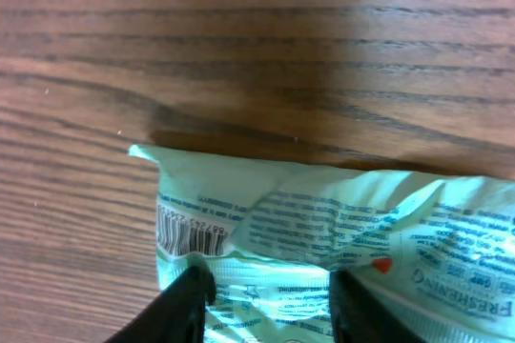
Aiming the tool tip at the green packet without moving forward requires 5.3 centimeters to the right and 1.5 centimeters up.
